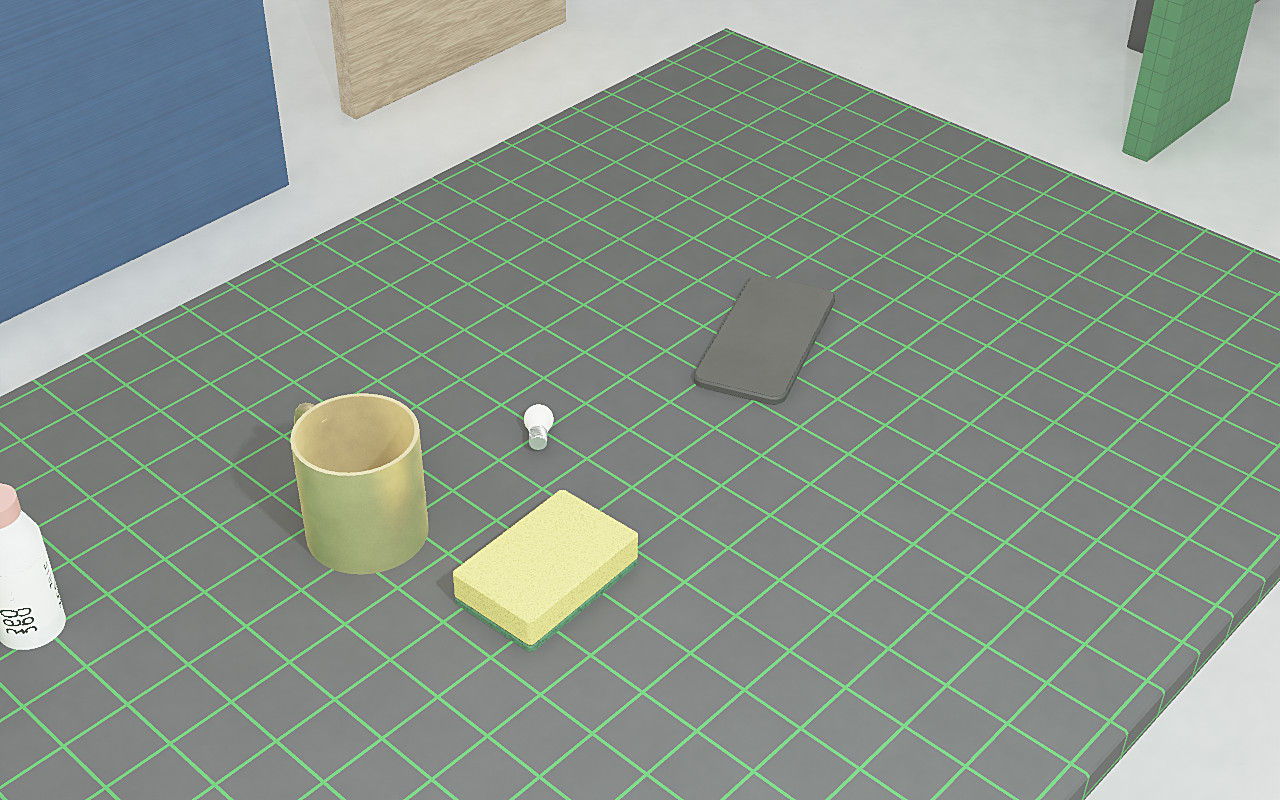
**Am I right that the point at (x=1165, y=410) is closer to the camera than the sponge at (x=545, y=569), or not?**
No.

**Is the gap between the camera and the bulb at (x=538, y=425) smaller than 2 m?**
Yes.

**How far back from the lens is the mug at (x=364, y=503) in metres?**
Roughly 1.14 m.

**What is the distance between the camera and the phone at (x=765, y=340) in metres?**
Roughly 1.38 m.

**So which is further, the point at (x=49, y=486) or the point at (x=611, y=132)?**
The point at (x=611, y=132).

